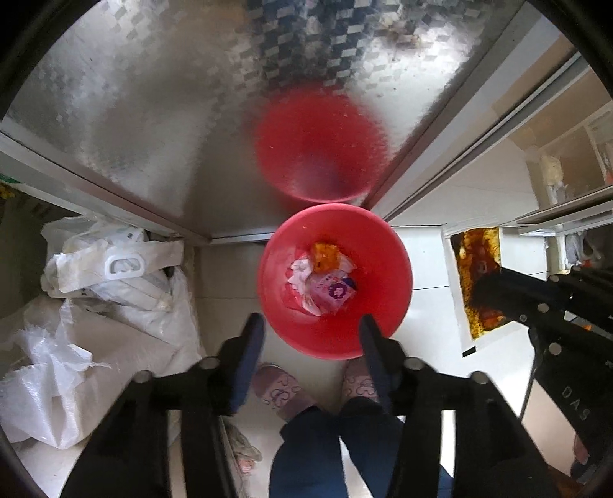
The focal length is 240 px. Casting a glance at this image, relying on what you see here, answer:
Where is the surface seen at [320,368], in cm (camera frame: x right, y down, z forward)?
(2.7, 30.0, 58.1)

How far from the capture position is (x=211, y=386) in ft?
0.232

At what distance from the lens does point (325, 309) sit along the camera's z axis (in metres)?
0.476

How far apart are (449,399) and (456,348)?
2.103 ft

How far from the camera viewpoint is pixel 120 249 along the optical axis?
0.306 m

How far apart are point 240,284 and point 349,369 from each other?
1.203 ft

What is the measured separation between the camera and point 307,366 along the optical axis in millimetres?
581

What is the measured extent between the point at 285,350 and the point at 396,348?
21.62 inches

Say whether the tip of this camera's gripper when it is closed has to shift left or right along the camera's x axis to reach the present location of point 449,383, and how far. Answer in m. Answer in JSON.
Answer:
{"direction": "right", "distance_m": 0.051}

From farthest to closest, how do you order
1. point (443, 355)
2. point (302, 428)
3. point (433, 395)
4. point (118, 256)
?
point (443, 355) → point (302, 428) → point (118, 256) → point (433, 395)

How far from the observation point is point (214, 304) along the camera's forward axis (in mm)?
591

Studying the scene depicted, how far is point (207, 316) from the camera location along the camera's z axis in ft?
1.925

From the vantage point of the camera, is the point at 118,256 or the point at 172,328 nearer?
the point at 118,256

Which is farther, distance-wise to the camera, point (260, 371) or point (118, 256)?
point (260, 371)

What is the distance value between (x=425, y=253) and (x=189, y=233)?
564 mm

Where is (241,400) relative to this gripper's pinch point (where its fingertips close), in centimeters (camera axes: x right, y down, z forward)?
(-2.7, 2.2, -5.3)

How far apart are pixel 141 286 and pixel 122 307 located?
0.271ft

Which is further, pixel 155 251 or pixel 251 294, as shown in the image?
pixel 251 294

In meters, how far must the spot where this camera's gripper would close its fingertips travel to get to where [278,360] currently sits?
0.519

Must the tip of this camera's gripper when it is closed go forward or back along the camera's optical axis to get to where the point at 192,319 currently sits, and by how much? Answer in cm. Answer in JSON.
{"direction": "forward", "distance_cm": 31.4}

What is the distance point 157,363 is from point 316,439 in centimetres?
34.8

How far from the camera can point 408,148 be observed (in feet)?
0.599

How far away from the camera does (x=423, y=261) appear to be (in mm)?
561

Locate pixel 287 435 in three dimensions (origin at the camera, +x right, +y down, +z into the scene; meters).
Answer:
(-0.051, 0.393, 0.405)

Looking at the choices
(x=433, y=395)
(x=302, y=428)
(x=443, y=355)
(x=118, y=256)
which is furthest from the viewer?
(x=443, y=355)

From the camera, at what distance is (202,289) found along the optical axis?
59.4 centimetres

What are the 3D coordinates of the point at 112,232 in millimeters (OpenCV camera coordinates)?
(-325, -41, 282)
